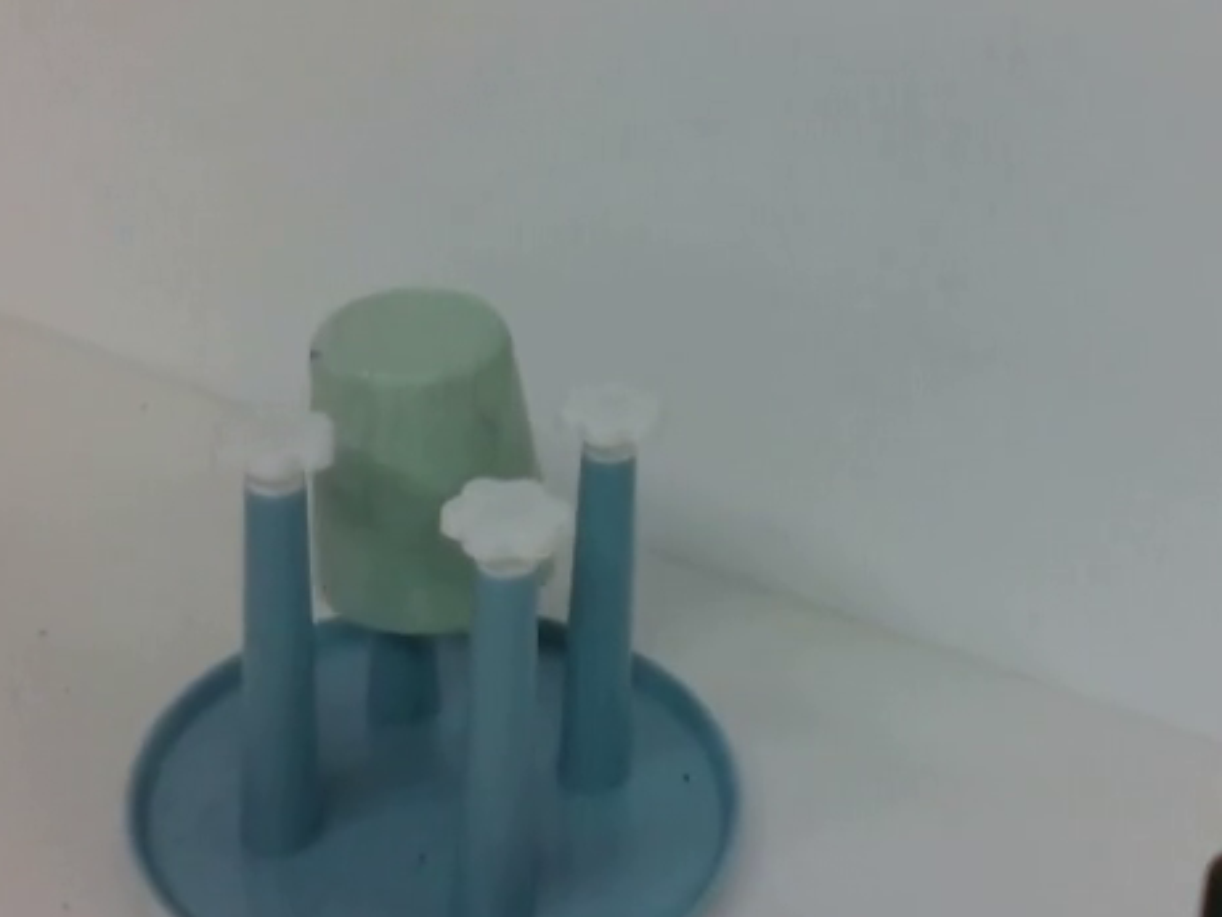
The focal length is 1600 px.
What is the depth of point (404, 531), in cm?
41.9
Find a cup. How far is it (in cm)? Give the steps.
Pixel: (409, 462)
Endpoints: (419, 289), (431, 630)
Apparent span = sqrt((431 - 419)^2 + (630 - 289)^2) = 341 px
Real span: about 9.2 cm
Distance = focal length * real span / apparent span = 1600 * 9.2 / 341 = 43.2 cm
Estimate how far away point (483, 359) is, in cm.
41.2
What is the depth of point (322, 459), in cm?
39.9
